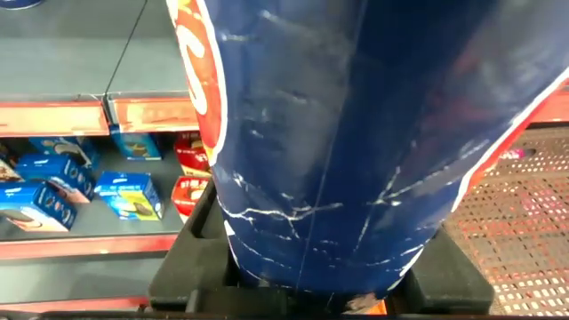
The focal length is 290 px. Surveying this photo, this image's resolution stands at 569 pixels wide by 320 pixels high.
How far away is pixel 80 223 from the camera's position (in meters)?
0.653

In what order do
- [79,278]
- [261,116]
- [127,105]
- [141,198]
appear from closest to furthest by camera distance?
[261,116], [127,105], [141,198], [79,278]

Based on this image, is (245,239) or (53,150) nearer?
(245,239)

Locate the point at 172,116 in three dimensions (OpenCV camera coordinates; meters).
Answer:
(-0.132, -0.051, 0.348)

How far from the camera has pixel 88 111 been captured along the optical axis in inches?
13.38

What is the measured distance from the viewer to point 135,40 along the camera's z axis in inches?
15.63

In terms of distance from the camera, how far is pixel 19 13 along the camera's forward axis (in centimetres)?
43.4

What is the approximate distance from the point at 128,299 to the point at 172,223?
430mm

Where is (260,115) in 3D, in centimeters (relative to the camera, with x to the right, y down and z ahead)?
(-0.3, -0.7, 4.4)

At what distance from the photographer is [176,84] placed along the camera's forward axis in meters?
0.349

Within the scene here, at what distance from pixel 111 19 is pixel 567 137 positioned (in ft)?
2.230

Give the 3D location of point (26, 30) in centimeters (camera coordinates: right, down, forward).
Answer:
(-36.2, -18.2, 40.8)

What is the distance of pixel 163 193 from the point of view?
0.690 meters

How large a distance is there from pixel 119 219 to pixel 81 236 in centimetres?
8.3

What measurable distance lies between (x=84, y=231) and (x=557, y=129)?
88.7 centimetres

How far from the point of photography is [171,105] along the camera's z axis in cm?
34.3

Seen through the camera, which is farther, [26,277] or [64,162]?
[26,277]

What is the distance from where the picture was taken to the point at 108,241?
2.092 feet

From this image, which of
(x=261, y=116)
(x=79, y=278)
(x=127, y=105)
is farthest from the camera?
(x=79, y=278)

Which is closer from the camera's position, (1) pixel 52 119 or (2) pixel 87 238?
(1) pixel 52 119

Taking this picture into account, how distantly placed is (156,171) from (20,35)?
0.380 m

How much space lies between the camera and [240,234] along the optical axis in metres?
0.066

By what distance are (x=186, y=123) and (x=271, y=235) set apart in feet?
1.043
